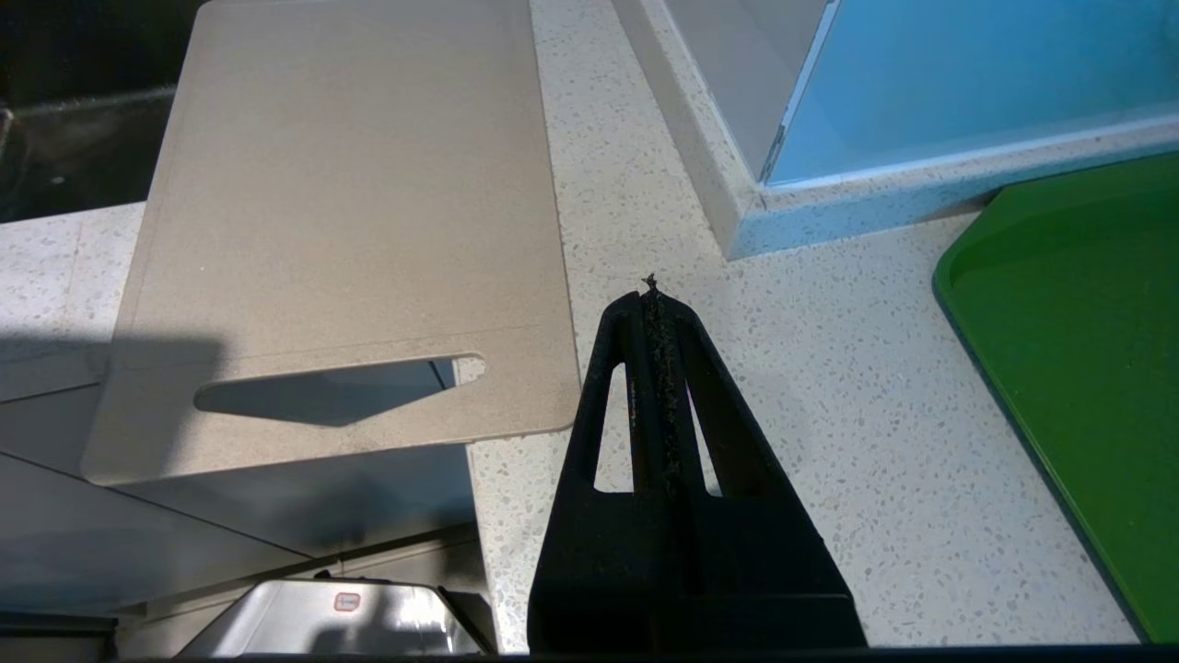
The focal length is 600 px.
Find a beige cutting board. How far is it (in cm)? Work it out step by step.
Location: (350, 247)
Opposite edges: (137, 247), (553, 195)
Span in pixels = √((553 - 137)² + (247 - 195)²) = 419 px
Physical span ≈ 26.0 cm
Distance from the camera = focal length · physical span / span in pixels = 600 · 26.0 / 419 = 37.2 cm
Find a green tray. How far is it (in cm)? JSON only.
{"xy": [1057, 270], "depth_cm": 36.7}
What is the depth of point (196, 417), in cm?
31.0
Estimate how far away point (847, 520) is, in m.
0.295
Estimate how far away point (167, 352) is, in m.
0.330
